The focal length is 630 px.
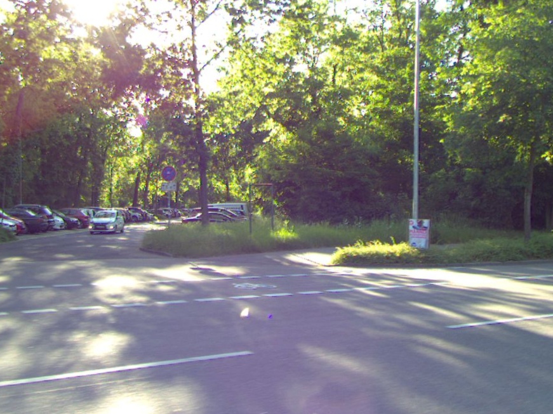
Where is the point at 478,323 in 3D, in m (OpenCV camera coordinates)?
(2.45, 1.38, 8.05)

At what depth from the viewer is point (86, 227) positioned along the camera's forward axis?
39768mm

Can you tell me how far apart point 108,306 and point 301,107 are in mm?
31931

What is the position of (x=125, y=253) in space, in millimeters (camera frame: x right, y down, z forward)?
(-4813, 1422, 19417)

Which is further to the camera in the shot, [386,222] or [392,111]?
[392,111]

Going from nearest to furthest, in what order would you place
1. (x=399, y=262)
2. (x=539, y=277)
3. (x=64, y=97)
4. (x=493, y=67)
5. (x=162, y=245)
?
(x=539, y=277), (x=399, y=262), (x=493, y=67), (x=162, y=245), (x=64, y=97)

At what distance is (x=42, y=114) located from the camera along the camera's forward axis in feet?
181

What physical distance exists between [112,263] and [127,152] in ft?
211

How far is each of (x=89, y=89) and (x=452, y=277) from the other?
1799 centimetres

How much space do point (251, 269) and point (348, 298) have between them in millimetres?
5001

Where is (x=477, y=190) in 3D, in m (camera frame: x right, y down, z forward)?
(10.13, -0.81, 33.38)

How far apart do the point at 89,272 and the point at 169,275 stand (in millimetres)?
1886

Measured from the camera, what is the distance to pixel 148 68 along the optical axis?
34.5m

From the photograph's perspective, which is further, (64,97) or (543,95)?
(64,97)

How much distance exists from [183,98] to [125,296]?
21.5 metres

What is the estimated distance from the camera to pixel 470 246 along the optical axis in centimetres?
1998

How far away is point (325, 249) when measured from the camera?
69.5ft

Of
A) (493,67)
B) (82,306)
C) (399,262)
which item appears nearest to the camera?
(82,306)

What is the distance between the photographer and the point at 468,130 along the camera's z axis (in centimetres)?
2205

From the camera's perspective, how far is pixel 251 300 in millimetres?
9459

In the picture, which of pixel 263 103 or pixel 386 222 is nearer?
pixel 386 222

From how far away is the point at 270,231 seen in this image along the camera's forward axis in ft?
75.8

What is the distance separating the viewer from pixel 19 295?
31.0 feet
